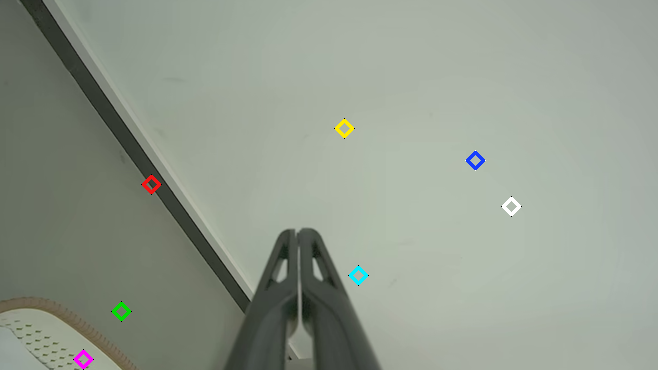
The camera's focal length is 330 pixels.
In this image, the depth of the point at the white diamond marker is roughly 0.712 m.
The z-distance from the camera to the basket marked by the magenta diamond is 0.337 m.
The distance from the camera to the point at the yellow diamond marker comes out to 0.644 m.
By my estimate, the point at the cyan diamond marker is 0.810 m from the camera.
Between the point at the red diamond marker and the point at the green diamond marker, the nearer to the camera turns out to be the point at the green diamond marker.
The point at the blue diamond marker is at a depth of 0.669 m.
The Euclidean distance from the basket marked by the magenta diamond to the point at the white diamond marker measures 0.784 m.
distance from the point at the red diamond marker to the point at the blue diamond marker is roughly 0.686 m
